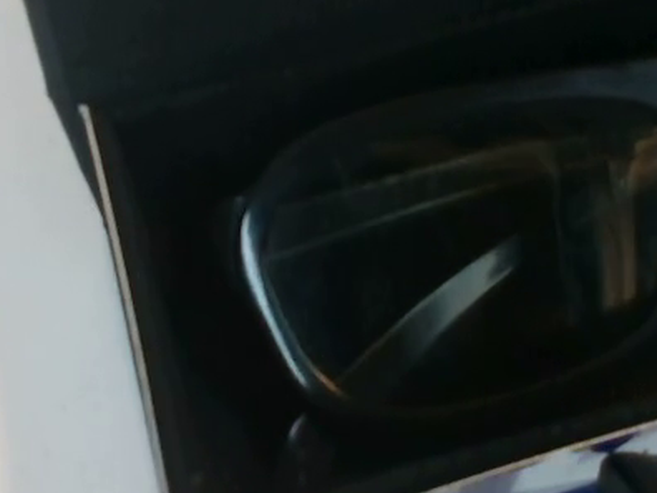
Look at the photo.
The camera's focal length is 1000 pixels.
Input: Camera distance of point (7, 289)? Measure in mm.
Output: Roughly 171 mm from the viewpoint.
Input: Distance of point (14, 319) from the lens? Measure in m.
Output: Roughly 0.168 m.
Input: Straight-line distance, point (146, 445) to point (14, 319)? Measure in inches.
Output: My estimate is 1.3 in.
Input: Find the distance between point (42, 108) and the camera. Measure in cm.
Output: It's about 18.9 cm away.
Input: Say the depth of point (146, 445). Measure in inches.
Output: About 6.2 in.
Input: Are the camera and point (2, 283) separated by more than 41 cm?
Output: No
